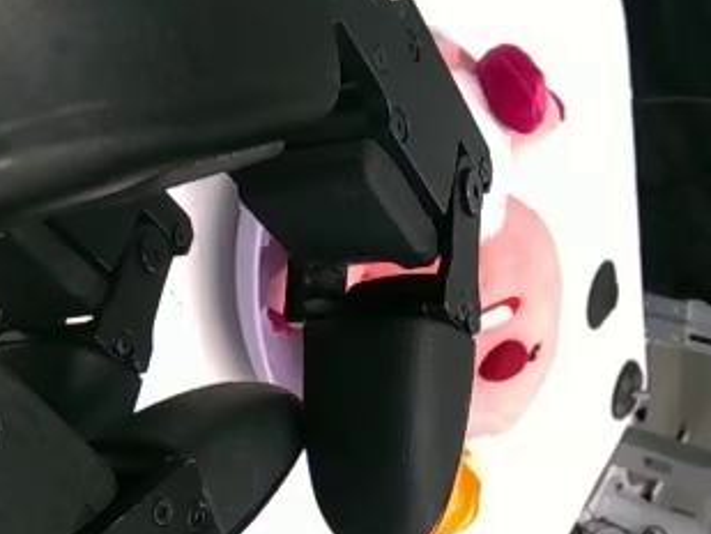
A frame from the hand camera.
When you look at this picture and think about how far things are from the camera, which would you say is nearer, point (551, 394) or point (171, 380)?
(A) point (171, 380)
(B) point (551, 394)
-> A
What's the 3D distance point (171, 380) to point (696, 532)?
(A) 193.1 in
(B) 91.4 in
-> B
In this picture, how far from the camera is point (316, 192)?
(A) 7.8 in
(B) 3.0 in
(C) 4.8 in
(D) 1.8 in
-> C
